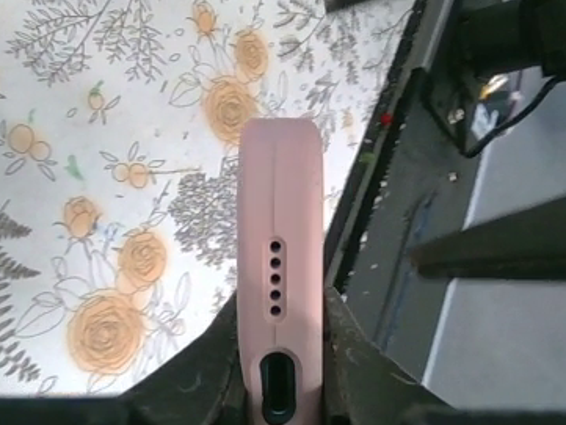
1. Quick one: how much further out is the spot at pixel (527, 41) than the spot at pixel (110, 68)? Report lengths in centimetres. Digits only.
20.9
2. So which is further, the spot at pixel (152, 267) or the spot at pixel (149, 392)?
spot at pixel (152, 267)
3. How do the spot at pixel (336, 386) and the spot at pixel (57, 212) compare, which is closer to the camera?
spot at pixel (336, 386)
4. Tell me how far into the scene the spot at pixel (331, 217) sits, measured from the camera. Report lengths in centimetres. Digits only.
42.4
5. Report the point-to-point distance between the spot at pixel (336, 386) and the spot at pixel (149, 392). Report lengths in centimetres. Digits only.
2.6
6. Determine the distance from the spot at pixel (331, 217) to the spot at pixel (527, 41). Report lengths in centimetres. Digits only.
24.9
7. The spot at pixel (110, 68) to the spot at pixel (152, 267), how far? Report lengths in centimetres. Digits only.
10.3
